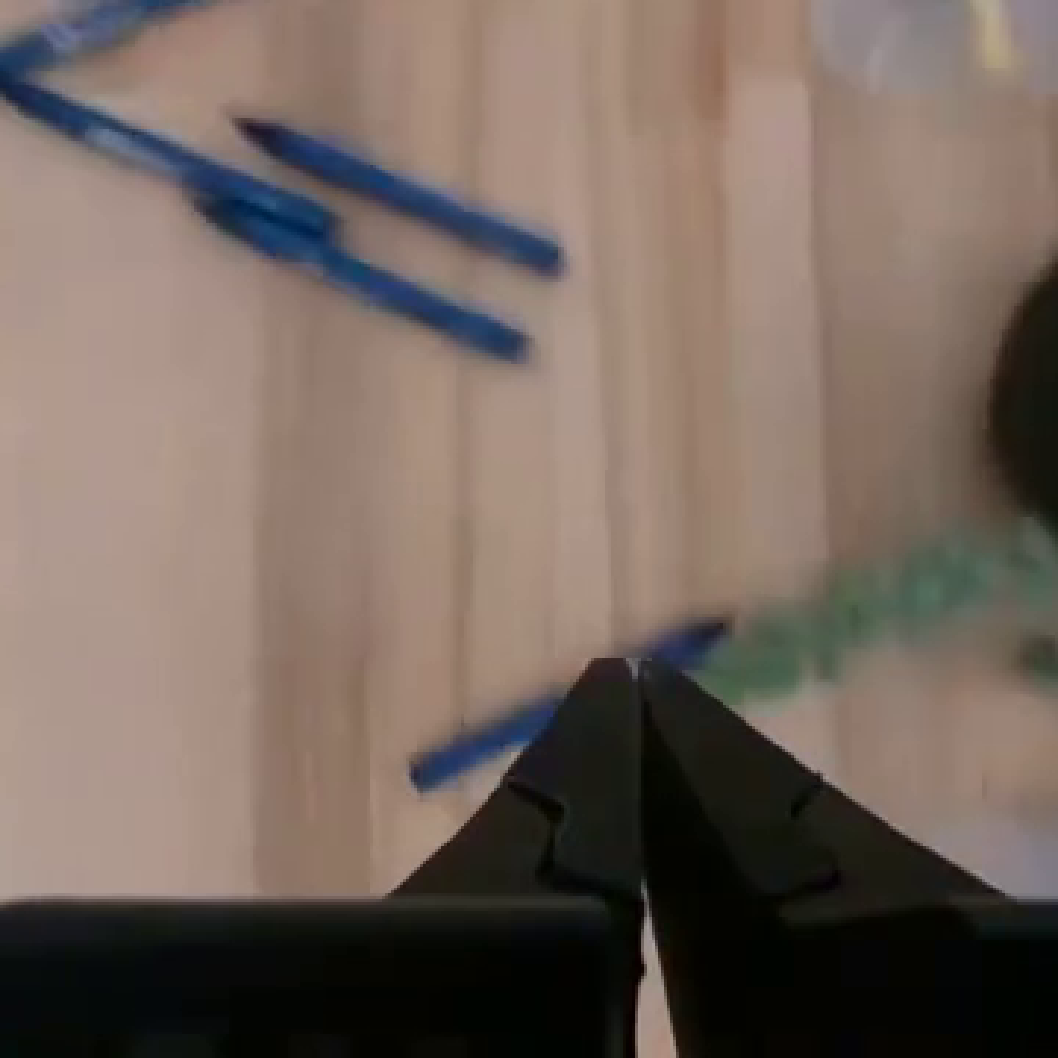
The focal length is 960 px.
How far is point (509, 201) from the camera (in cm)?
24.0
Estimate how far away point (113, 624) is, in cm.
22.7
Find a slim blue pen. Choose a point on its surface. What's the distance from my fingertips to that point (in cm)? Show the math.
Where the fingertips would meet: at (643, 696), depth ≈ 10.9 cm
Slim blue pen: at (286, 245), depth ≈ 23.1 cm
Forward = object depth − fingertip depth = 23.1 − 10.9 = 12.2 cm
Right of the fingertips ≈ -7.5 cm
Down from the fingertips ≈ -8.9 cm
Straight-line distance = √(forward² + right² + down²) = √(12.2² + (-7.5)² + (-8.9)²) = 16.9 cm
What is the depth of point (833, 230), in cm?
24.7
